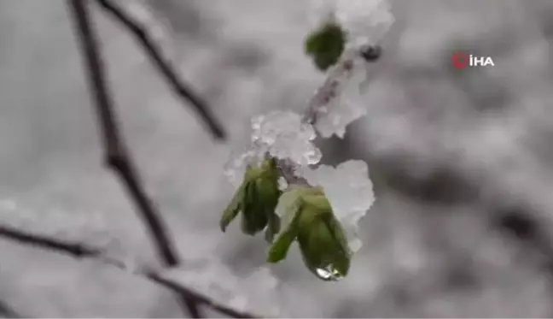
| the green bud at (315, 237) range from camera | 5.4 inches. |
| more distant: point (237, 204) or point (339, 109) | Point (339, 109). |
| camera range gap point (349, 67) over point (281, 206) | 1.3 inches. |
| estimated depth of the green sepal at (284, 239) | 5.3 inches. |
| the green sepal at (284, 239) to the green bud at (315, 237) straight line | 0.2 inches. |
